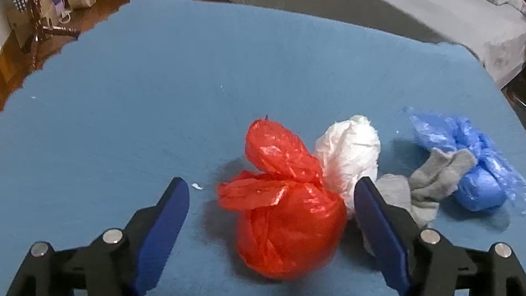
**To grasp the red bag at (291, 223), what opening width is needed?**
About 4.7 cm.

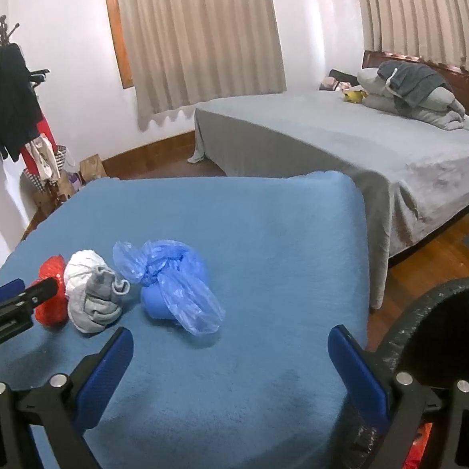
**To grasp the blue bag at (169, 269), what opening width is needed?**
About 6.3 cm.

